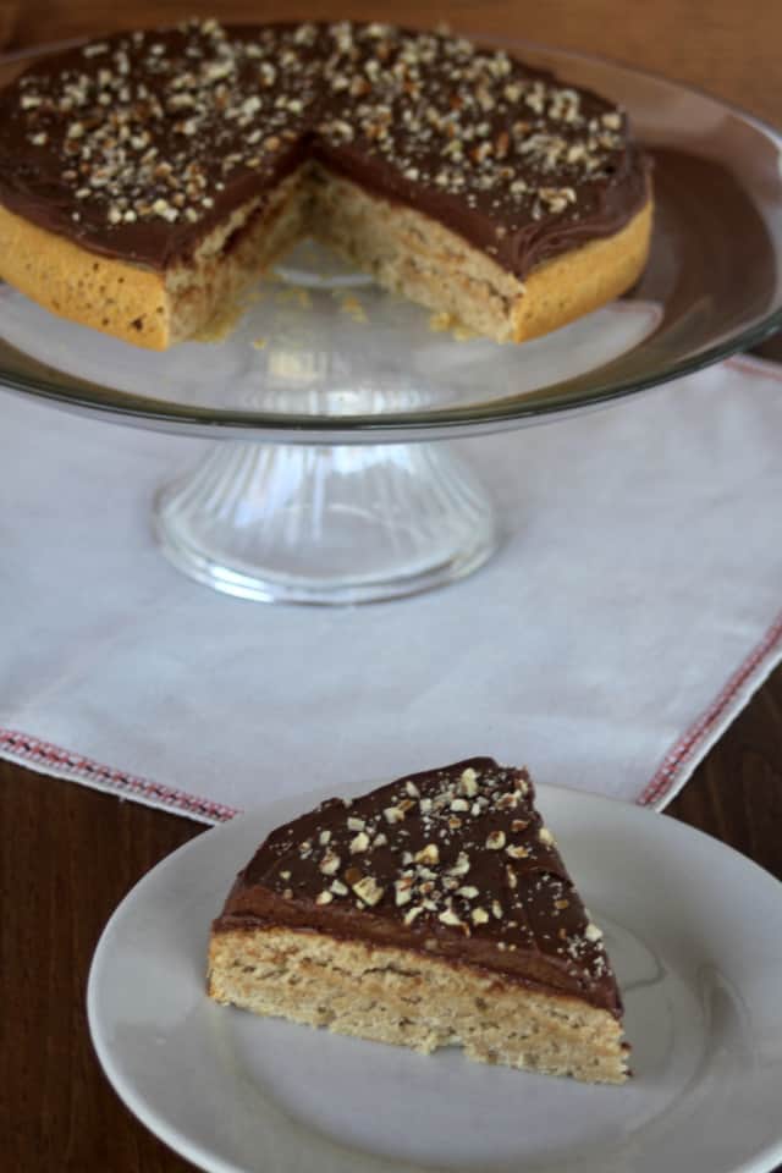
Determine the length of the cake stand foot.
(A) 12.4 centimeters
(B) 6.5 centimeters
(A)
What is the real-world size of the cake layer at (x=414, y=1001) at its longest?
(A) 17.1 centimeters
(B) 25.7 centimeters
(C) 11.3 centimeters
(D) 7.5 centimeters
(C)
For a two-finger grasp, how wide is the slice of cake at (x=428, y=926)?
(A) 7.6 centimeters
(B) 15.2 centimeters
(A)
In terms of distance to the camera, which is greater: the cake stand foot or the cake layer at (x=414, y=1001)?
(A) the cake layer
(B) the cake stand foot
(B)
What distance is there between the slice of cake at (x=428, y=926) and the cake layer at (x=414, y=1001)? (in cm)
2.3 centimeters
